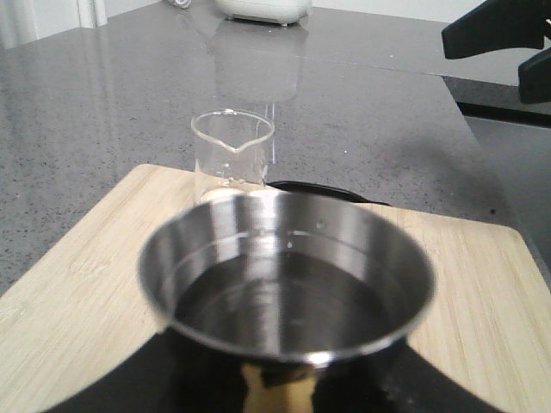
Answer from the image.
Between the surface at (x=529, y=325) and the surface at (x=237, y=198), the more distant from the lens is the surface at (x=529, y=325).
Between the surface at (x=500, y=340) and the surface at (x=404, y=212), the more distant from the lens is the surface at (x=404, y=212).
Between the surface at (x=439, y=262) and the surface at (x=311, y=188), the more distant from the lens is the surface at (x=311, y=188).
From the lens, the surface at (x=526, y=389) is about 18.8 cm away.
The real-world distance between the surface at (x=311, y=188) and the surface at (x=500, y=340) is approximately 16.6 cm.
